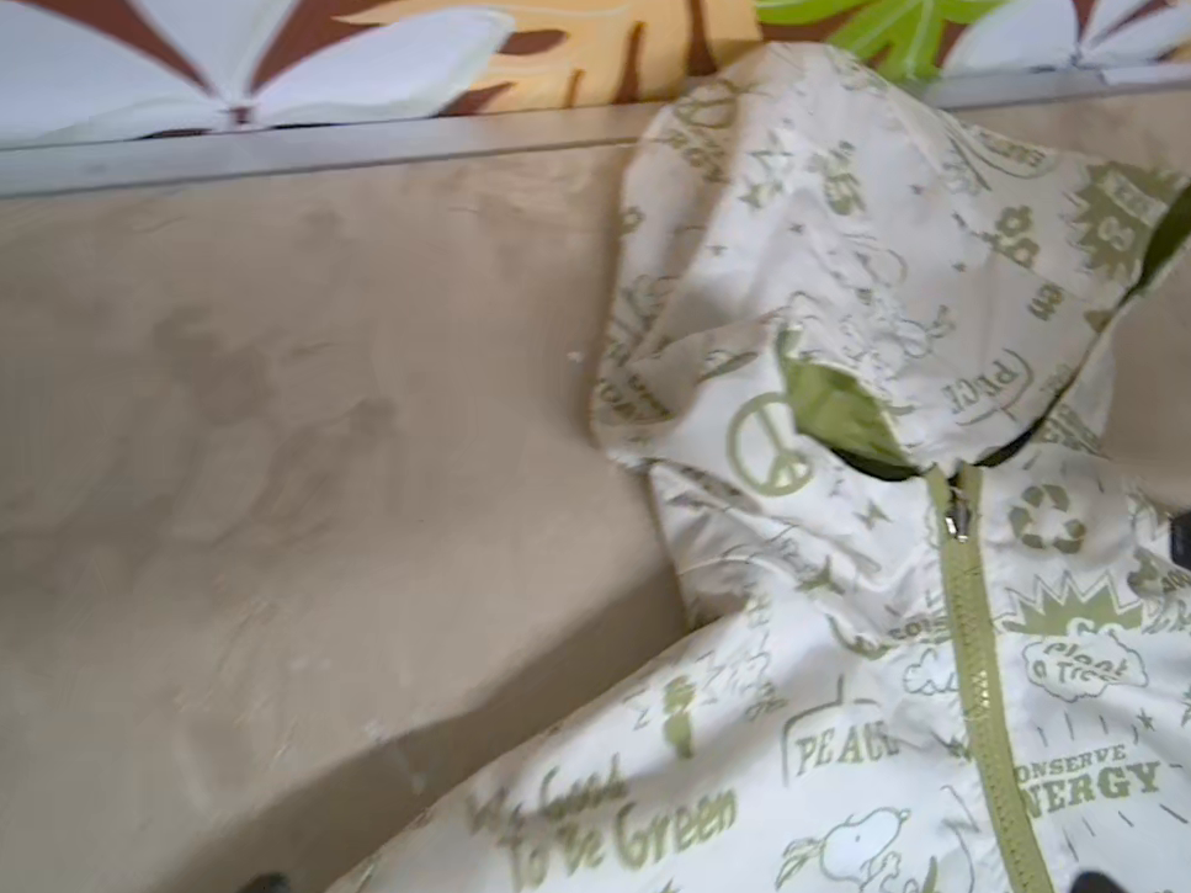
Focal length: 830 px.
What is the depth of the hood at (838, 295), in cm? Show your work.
True size ≈ 22.6 cm
Edges: (621, 217), (1108, 392)
Size in pixels = √((1108 − 621)² + (392 − 217)²) = 517 px
Distance = focal length × true size / size in pixels = 830 × 22.6 / 517 = 36.3 cm
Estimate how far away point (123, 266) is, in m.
0.29
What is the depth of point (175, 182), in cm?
30.8
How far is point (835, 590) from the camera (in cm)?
30.1
